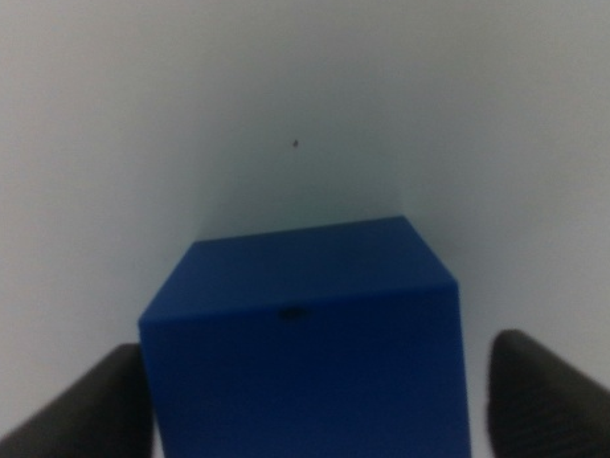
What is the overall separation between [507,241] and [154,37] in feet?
0.317

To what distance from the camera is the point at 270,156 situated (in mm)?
143

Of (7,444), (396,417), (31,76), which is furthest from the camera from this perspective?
(31,76)

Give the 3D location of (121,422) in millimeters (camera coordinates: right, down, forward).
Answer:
(-31, 33, 103)

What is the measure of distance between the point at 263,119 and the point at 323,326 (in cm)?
6.0

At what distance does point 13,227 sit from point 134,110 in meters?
0.041

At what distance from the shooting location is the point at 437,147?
143mm

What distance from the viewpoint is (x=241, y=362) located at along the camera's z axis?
10.1 cm

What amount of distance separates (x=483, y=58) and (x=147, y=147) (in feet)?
0.266

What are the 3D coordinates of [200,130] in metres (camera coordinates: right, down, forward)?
(-0.025, -0.023, 0.141)

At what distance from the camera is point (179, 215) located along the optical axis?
0.145 metres

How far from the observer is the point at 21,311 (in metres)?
0.149

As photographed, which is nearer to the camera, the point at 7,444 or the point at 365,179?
the point at 7,444

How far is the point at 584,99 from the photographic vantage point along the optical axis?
0.141 metres

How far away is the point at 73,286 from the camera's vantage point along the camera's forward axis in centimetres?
14.8

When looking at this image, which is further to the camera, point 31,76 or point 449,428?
point 31,76

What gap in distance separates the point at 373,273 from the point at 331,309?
0.014 meters

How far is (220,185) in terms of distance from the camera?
144 millimetres

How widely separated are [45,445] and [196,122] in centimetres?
8.1

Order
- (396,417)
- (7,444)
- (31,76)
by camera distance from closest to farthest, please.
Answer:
(7,444) < (396,417) < (31,76)

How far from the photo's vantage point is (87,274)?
0.147 meters

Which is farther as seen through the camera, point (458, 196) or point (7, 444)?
point (458, 196)

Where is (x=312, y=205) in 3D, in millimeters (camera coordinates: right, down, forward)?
(2, -6, 145)
